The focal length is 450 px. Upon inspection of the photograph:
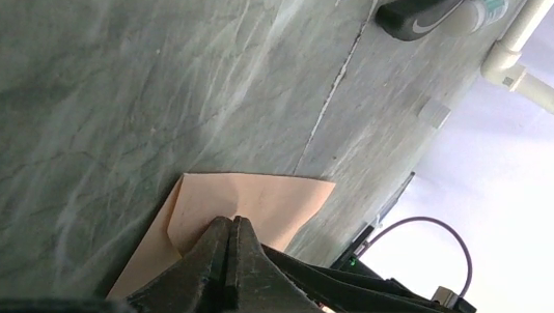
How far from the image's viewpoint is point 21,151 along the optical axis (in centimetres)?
6.3

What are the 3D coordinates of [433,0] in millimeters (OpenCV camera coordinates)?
(56, -57, 168)

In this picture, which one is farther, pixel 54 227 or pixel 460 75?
pixel 460 75

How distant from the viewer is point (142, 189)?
0.096 metres

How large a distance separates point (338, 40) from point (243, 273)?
0.261 ft

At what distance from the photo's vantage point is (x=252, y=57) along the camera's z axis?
10.2 centimetres

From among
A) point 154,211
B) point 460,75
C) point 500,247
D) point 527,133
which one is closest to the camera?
point 154,211

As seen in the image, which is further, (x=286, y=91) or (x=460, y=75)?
(x=460, y=75)

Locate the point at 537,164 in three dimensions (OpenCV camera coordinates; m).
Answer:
(0.425, 0.013, 0.756)

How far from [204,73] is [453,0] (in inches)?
5.23

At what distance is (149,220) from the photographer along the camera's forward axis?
108mm

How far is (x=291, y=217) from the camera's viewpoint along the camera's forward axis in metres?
0.222

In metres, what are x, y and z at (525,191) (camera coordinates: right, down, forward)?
(0.419, 0.060, 0.780)

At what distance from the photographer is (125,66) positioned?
70mm

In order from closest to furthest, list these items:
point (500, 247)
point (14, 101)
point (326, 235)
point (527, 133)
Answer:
1. point (14, 101)
2. point (326, 235)
3. point (527, 133)
4. point (500, 247)

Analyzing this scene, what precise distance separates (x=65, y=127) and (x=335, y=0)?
3.13 inches

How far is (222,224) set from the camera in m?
0.131

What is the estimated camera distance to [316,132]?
0.179 metres

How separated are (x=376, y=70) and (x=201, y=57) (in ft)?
0.412

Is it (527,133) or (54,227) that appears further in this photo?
(527,133)

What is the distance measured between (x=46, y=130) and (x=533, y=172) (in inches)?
32.93

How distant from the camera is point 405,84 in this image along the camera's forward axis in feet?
0.871

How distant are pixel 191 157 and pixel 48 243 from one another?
0.037 meters
